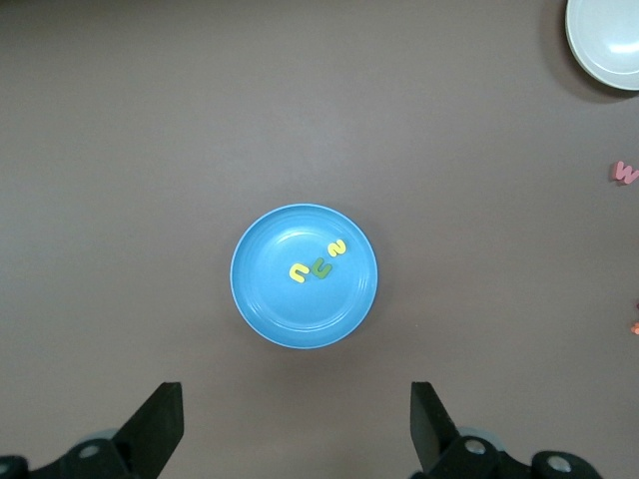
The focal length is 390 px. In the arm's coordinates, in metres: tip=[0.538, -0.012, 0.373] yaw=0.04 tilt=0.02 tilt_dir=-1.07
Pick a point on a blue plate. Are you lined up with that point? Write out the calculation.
Blue plate: at (303, 264)
Spot straight below the gripper: (313, 260)
Gap right in the picture ≈ -0.013 m
Gap up in the picture ≈ -0.006 m
Picture right, in the arm's axes = (cos(yaw), sin(yaw)) = (cos(0.04), sin(0.04)) = (0.999, 0.040)
Picture up, in the arm's axes = (-sin(yaw), cos(yaw)) = (-0.040, 0.999)
Move = gap right × picture right + gap up × picture up = -0.013 × (0.999, 0.040) + (-0.006) × (-0.040, 0.999) = (-0.013, -0.007) m
New position = tip + move = (0.538, -0.012) + (-0.013, -0.007) = (0.525, -0.019) m
Length of the move = √((-0.013)² + (-0.007)²) = 0.015 m
Lined up (within 0.02 m)? 0.015 < 0.02, so yes
